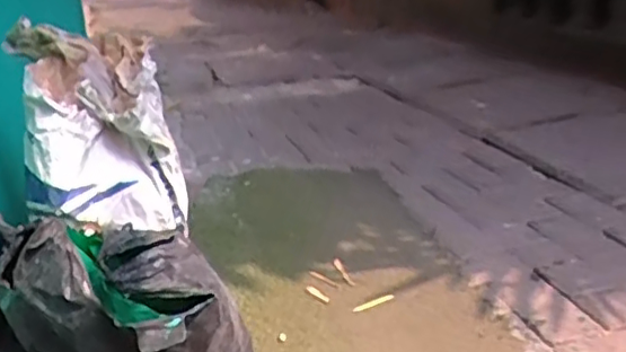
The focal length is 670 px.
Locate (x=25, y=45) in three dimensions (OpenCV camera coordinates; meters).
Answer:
(-0.415, -0.188, 0.974)

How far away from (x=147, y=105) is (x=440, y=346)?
0.589 m

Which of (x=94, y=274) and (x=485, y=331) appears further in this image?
(x=485, y=331)

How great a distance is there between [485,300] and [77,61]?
795 millimetres

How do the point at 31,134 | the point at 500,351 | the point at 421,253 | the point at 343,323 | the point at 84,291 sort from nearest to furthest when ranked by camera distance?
the point at 84,291
the point at 31,134
the point at 500,351
the point at 343,323
the point at 421,253

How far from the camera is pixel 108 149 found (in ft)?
3.294

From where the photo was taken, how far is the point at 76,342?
79.7 centimetres

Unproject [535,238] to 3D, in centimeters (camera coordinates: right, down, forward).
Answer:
(48.5, 13.7, 144.5)

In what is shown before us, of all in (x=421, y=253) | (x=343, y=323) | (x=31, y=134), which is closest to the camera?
(x=31, y=134)

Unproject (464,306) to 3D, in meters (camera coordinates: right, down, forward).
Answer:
(0.270, 0.233, 1.189)

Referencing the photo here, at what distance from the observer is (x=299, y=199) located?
1.736 m

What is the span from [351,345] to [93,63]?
23.40 inches

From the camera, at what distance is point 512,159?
6.869 feet

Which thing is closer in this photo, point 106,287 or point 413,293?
point 106,287

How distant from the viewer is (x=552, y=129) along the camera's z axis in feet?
7.861

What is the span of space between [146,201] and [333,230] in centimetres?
63.4

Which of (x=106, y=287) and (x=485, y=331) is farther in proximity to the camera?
(x=485, y=331)

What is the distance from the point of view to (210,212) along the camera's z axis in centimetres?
170.2

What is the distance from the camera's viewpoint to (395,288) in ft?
4.204

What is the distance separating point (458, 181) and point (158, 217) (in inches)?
47.13

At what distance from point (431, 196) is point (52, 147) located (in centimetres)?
115.6

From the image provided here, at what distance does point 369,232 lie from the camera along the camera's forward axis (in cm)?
152.3

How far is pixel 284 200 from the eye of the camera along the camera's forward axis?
1724mm
